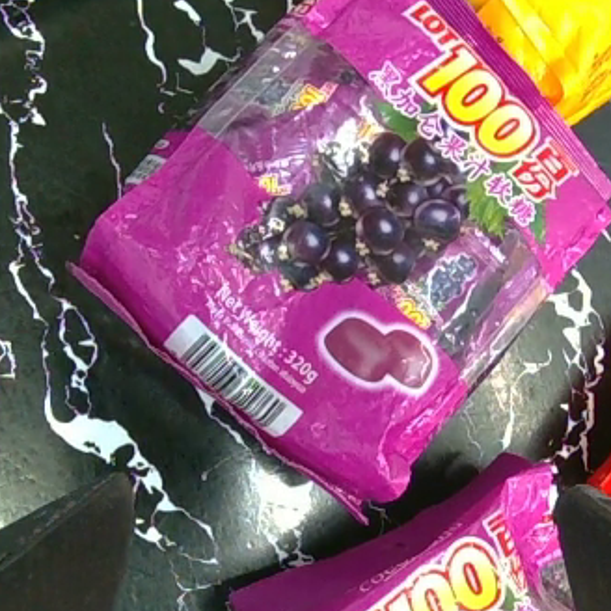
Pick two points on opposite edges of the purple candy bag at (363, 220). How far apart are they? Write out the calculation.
Actual size ≈ 12.4 cm
Endpoints: (222, 87), (501, 351)
Size in pixels = √((501 - 222)² + (351 - 87)²) = 384 px
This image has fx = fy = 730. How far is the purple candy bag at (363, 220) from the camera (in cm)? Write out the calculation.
Depth = focal length × actual size / size in pixels = 730 × 12.4 / 384 = 23.6 cm
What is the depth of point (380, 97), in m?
0.237
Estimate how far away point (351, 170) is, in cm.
23.5
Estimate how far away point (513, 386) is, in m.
0.330
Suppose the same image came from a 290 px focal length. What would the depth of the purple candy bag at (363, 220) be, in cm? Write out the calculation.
Depth = focal length × actual size / size in pixels = 290 × 12.4 / 384 = 9.4 cm
